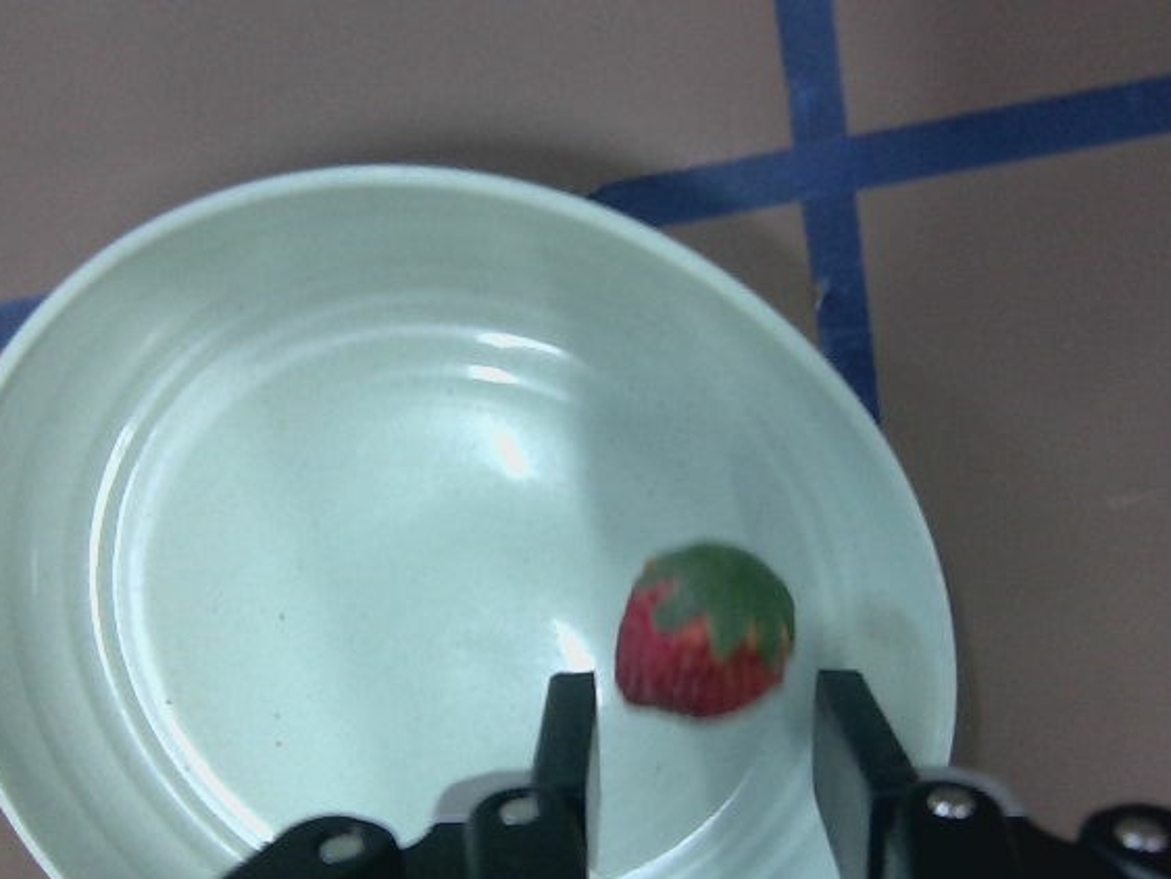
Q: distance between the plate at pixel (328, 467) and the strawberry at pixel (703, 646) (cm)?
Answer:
about 8.6 centimetres
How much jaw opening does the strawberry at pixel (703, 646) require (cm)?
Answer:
about 3.3 centimetres
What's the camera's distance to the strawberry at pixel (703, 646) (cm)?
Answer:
about 18.0 centimetres
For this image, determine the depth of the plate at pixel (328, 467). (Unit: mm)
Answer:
about 202 millimetres
